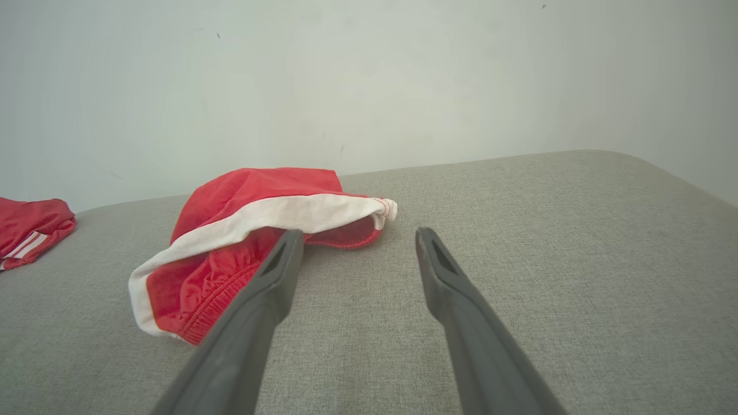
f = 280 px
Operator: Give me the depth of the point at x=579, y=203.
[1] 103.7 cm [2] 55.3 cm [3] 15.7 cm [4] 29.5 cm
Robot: [4]
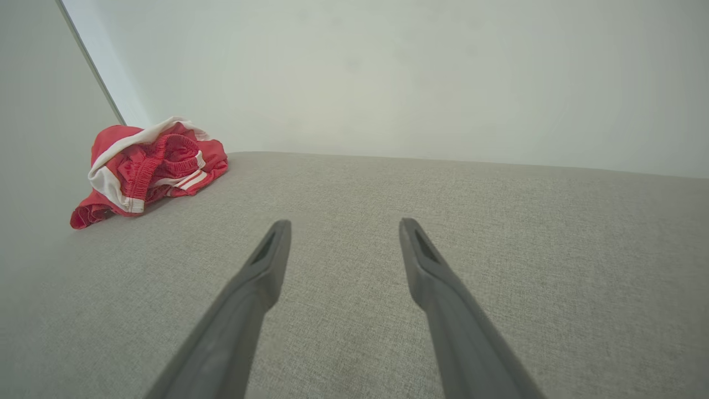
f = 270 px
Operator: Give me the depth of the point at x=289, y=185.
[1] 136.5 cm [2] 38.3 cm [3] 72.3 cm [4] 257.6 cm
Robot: [2]
